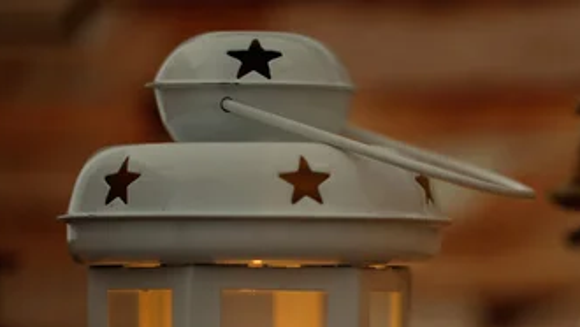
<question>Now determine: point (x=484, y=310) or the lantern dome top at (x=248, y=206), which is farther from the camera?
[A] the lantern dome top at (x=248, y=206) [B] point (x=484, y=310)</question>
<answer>B</answer>
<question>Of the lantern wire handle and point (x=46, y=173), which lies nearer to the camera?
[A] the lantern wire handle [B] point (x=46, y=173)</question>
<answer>A</answer>
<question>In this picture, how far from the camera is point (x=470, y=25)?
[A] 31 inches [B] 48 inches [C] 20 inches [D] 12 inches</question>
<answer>B</answer>
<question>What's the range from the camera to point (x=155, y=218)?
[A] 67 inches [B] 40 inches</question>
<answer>B</answer>
